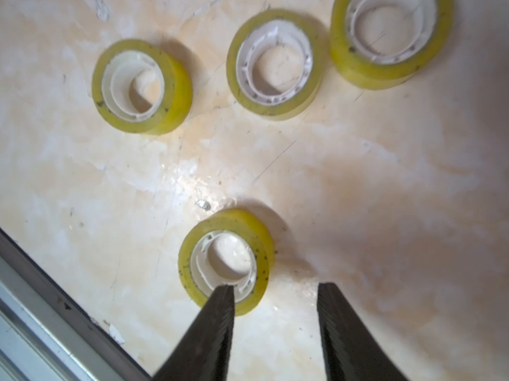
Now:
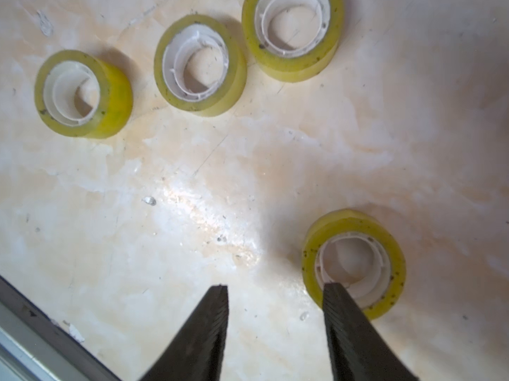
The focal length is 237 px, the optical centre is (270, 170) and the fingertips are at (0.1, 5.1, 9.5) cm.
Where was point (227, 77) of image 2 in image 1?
[308, 81]
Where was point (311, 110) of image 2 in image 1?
[392, 122]
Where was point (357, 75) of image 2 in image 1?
[448, 87]
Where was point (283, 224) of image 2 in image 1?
[349, 243]
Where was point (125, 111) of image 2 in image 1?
[184, 108]
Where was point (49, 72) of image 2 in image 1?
[108, 62]
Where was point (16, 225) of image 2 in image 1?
[59, 218]
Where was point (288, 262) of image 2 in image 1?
[351, 283]
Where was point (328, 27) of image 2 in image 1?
[432, 32]
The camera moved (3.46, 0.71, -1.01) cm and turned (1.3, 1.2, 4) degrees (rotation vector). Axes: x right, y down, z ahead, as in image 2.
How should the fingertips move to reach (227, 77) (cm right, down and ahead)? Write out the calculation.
Match in image 1: (308, 81)
Lens distortion: small
Corrected for the turn = (308, 81) rotated by (-1.3, -1.2, -4) degrees = (297, 85)
Disparity in x = 297 - 227 = 70 px
Pixels from centre = 297 - 270 = 27 px
Depth = (focal length × move right - pixels from centre × move ahead) / disparity = (237 × 3.46 - 27 × (-1.01)) / 70 = (820.02 - (-27.27)) / 70 = 847.29 / 70 = 12.1 cm
Right of the camera ≈ -2.2 cm
Down from the camera ≈ -4.4 cm
From the fingertips = (right, down, depth) - fingertips = (-2.2, -4.4, 12.1) - (0.1, 5.1, 9.5) = (-2.3, -9.5, 2.6) cm
Would closing now pinch that exact spot? no
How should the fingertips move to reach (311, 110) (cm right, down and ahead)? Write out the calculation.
Match in image 1: (392, 122)
Lens distortion: small
Corrected for the turn = (392, 122) rotated by (-1.3, -1.2, -4) degrees = (382, 120)
Disparity in x = 382 - 311 = 71 px
Pixels from centre = 382 - 270 = 112 px
Depth = (focal length × move right - pixels from centre × move ahead) / disparity = (237 × 3.46 - 112 × (-1.01)) / 71 = (820.02 - (-113.12)) / 71 = 933.14 / 71 = 13.1 cm
Right of the camera ≈ 2.3 cm
Down from the camera ≈ -3.1 cm
From the fingertips = (right, down, depth) - fingertips = (2.3, -3.1, 13.1) - (0.1, 5.1, 9.5) = (2.2, -8.2, 3.6) cm
Would closing now pinch that exact spot? no
